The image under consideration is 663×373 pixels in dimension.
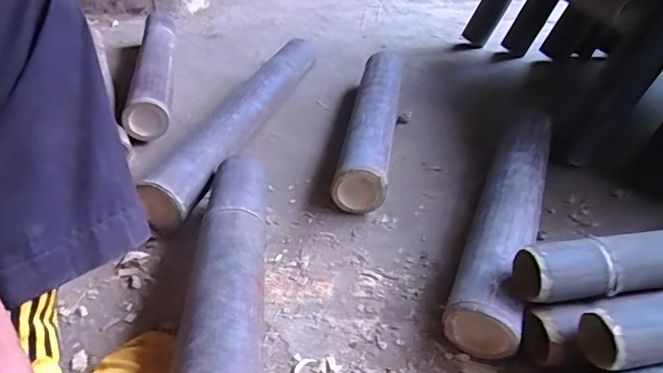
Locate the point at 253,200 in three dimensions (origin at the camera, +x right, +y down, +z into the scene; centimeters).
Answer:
(-10.2, 1.8, 65.6)

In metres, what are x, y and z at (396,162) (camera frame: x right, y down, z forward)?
(0.106, -0.040, 0.833)

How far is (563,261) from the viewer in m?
0.498

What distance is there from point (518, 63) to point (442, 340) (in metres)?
0.701

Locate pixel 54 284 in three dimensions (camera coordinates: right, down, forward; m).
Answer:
(-0.221, 0.078, 0.404)

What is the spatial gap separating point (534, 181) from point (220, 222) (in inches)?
16.23

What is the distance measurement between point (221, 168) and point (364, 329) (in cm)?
30.3

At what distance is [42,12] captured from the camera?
370 mm

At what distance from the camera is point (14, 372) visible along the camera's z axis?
0.315m

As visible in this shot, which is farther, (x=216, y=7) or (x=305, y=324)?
(x=216, y=7)

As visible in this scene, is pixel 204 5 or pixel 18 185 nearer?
pixel 18 185

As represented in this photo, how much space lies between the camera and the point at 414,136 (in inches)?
35.09

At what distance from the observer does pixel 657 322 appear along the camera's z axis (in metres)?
0.445

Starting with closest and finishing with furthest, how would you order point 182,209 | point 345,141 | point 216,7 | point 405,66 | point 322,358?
1. point 322,358
2. point 182,209
3. point 345,141
4. point 405,66
5. point 216,7

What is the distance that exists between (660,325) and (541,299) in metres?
0.101

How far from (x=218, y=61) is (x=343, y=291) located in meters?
0.804

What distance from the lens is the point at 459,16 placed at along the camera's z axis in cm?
133.6

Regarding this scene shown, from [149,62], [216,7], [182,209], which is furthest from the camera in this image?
[216,7]

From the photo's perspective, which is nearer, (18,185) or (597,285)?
(18,185)

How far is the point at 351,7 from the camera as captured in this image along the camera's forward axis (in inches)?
61.65

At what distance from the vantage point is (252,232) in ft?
1.972

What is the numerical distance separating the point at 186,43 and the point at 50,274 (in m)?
1.093

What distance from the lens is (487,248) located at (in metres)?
0.572
